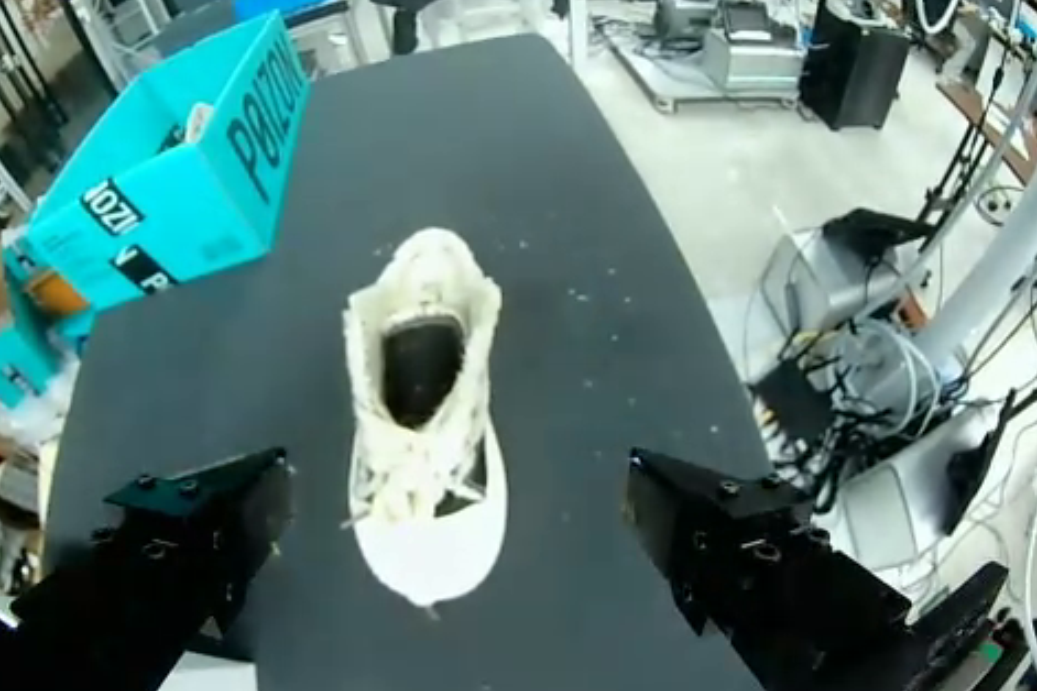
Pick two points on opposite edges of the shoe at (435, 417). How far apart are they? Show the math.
True span ≈ 7.4 cm
Opposite edges: (355, 419), (489, 416)
Apparent span = √((489 - 355)² + (419 - 416)²) = 134 px
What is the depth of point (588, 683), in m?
0.201
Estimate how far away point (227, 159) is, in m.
0.398
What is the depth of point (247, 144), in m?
0.442
